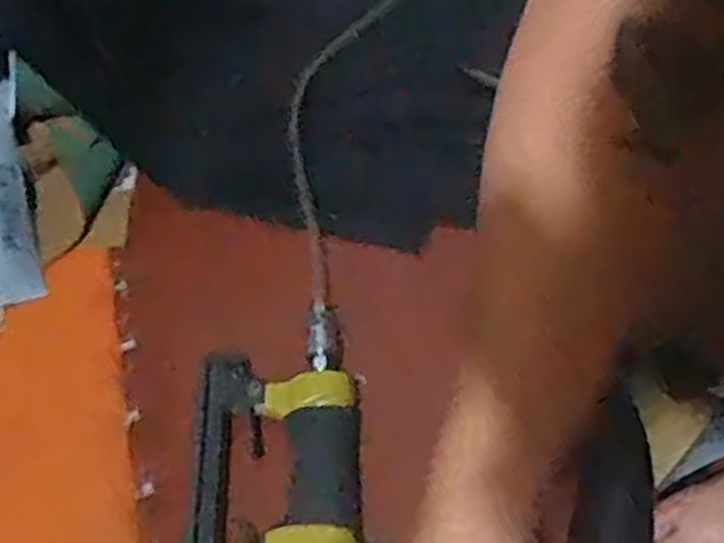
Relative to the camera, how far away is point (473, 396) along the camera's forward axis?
0.34 metres

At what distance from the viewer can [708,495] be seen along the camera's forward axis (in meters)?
0.48

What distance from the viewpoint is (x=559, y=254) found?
33.0 centimetres

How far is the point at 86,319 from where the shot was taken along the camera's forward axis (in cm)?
66.0

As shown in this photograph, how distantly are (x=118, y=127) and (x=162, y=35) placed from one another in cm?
9.5

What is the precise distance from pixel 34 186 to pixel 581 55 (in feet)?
1.64

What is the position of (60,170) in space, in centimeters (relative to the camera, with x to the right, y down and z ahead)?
(-24.0, -8.1, 70.1)

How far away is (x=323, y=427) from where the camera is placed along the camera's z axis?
0.58 m

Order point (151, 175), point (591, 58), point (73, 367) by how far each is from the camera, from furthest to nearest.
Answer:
1. point (151, 175)
2. point (73, 367)
3. point (591, 58)

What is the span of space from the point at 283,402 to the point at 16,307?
239 millimetres

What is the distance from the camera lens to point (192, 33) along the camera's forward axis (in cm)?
77.8

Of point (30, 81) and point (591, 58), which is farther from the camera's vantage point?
point (30, 81)

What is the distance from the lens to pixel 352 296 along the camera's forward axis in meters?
0.65

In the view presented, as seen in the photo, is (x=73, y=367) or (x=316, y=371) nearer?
(x=316, y=371)

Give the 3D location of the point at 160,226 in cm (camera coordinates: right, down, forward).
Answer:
(-16.1, -3.5, 70.1)

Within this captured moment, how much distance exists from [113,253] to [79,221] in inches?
1.66

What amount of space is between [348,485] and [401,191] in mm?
236

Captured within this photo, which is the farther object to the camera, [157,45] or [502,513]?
[157,45]

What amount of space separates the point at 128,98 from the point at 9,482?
325 mm

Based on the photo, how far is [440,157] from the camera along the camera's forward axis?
691 mm

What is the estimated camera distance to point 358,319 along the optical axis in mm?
657

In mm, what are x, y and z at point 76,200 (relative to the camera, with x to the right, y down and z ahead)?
(-227, -56, 700)

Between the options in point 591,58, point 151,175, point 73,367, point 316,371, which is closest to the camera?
point 591,58
